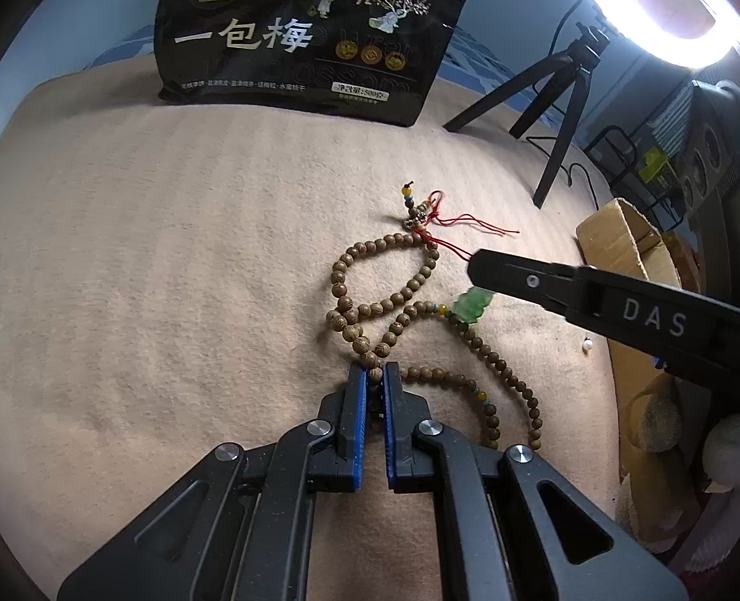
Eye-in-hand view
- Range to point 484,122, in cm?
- 29.3 cm.
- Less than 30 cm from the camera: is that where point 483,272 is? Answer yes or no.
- yes
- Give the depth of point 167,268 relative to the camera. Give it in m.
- About 0.120 m from the camera.
